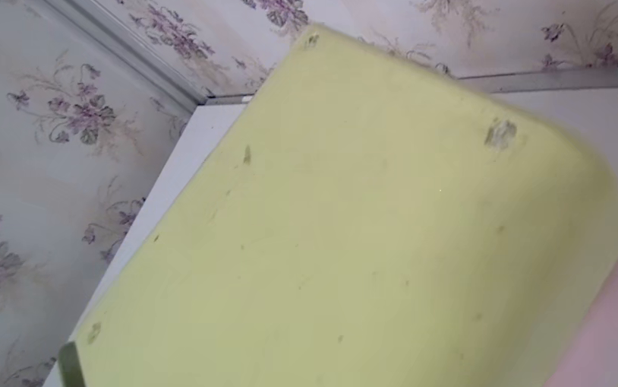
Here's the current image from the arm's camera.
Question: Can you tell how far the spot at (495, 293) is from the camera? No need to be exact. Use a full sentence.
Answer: The distance from the camera to the spot at (495, 293) is 0.15 m.

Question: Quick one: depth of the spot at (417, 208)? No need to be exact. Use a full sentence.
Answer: In this image, the depth of the spot at (417, 208) is roughly 0.18 m.

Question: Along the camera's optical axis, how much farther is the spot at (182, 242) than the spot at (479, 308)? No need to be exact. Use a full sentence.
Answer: The offset in depth of the spot at (182, 242) relative to the spot at (479, 308) is 0.12 m.

